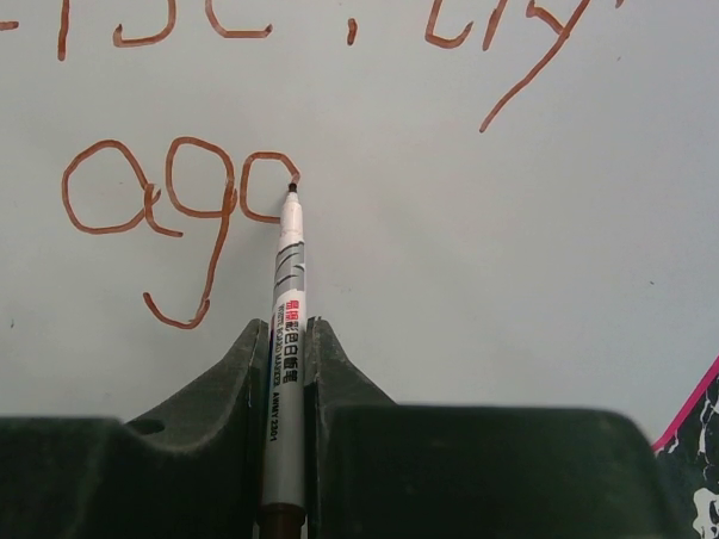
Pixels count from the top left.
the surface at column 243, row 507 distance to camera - 8.2cm
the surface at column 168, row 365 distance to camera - 23.4cm
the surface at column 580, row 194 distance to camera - 22.4cm
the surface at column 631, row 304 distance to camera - 26.0cm
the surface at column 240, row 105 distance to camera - 18.2cm
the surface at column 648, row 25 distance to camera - 19.3cm
